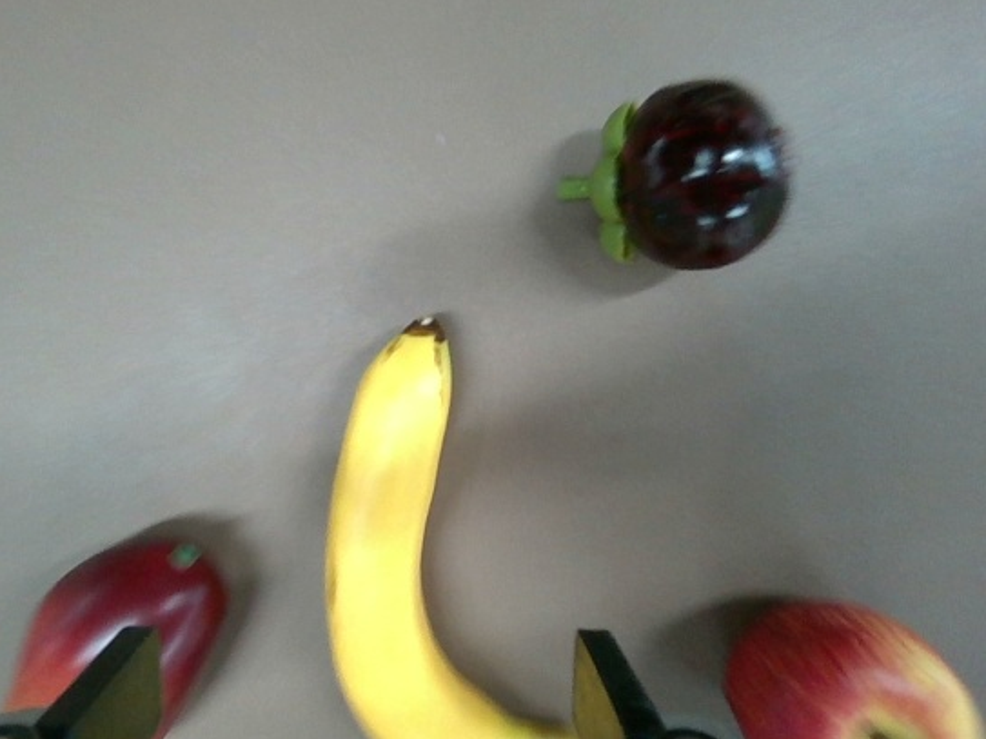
Q1. The banana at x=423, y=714: left or right of the hand?
A1. right

Q2. What planar move lines the claw up with the apple at x=827, y=681, no forward motion in mm? Roughly is fine.
A2. right: 147 and down: 36

Q3. Is the banana beyond where the jaws end up after a 42 millimetres advance along their pointing direction?
A3. Yes

